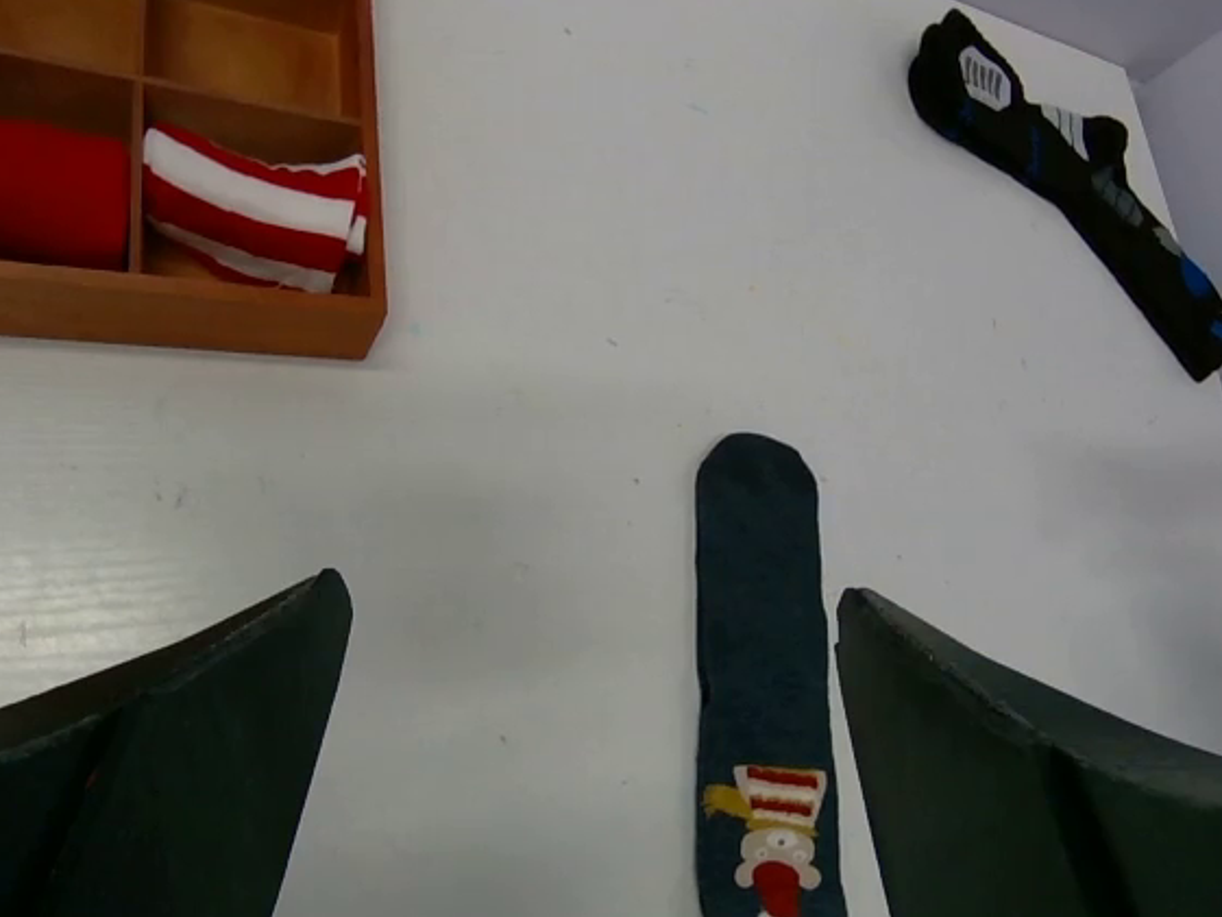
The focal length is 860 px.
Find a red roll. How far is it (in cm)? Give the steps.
Position in the image: (25, 190)
Opposite edges: (11, 257), (40, 126)
Span in the image = √((40 − 11)² + (257 − 126)²) = 134 px
Physical span ≈ 4.8 cm
Depth = focal length × physical span ÷ span in the image = 860 × 4.8 ÷ 134 = 30.8 cm
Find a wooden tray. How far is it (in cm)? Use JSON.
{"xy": [258, 59], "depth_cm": 38.7}
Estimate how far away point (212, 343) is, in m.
0.347
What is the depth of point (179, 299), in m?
0.312
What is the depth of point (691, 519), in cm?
44.2
